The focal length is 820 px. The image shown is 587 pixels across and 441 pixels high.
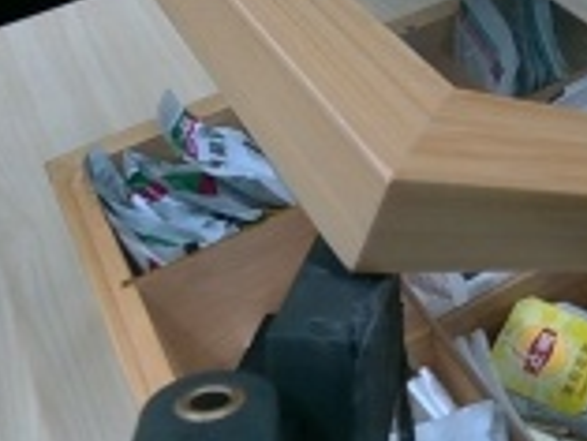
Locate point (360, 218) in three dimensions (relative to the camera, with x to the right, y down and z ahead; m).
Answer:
(0.007, 0.000, 0.077)

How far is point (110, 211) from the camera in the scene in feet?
0.966

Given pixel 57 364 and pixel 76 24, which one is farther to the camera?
pixel 76 24

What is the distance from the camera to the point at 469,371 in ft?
0.703

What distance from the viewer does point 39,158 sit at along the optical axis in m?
0.459

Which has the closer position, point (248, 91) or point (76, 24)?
point (248, 91)

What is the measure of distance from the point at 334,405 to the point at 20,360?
312 millimetres

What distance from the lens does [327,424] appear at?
7.1cm

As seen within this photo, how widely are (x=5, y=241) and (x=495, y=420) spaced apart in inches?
11.37

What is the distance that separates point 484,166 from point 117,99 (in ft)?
1.389

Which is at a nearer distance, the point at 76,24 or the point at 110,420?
the point at 110,420

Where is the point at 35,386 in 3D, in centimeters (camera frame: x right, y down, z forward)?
(-9.7, 6.5, 34.8)

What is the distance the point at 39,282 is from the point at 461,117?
0.329 metres

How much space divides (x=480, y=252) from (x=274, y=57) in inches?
1.24

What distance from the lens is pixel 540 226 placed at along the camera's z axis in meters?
0.083

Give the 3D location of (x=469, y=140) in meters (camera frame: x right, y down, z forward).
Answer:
(0.019, -0.009, 0.085)

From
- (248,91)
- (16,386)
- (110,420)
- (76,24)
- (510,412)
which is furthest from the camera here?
(76,24)

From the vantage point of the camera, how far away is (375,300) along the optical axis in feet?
0.249

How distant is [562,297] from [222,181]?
4.87 inches

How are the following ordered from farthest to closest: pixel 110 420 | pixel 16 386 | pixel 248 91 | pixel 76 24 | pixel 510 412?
pixel 76 24, pixel 16 386, pixel 110 420, pixel 510 412, pixel 248 91

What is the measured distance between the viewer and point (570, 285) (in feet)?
0.787

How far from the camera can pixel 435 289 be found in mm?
242

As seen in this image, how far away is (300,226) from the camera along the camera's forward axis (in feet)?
0.912
